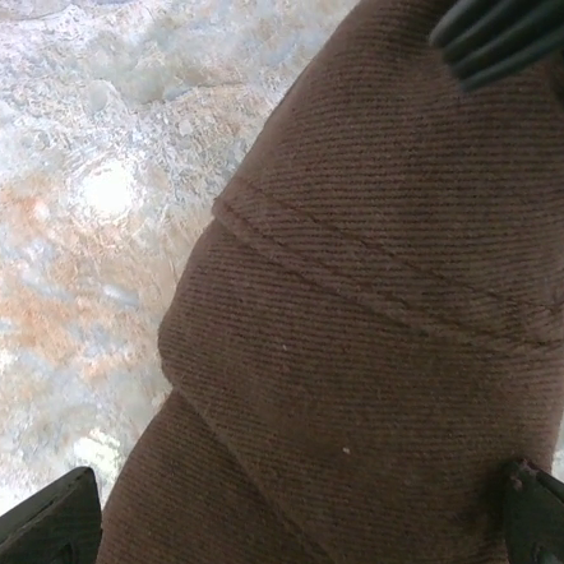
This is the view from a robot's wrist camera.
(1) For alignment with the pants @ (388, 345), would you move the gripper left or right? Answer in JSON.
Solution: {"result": "right"}
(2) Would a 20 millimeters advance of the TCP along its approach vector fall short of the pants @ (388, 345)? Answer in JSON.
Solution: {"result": false}
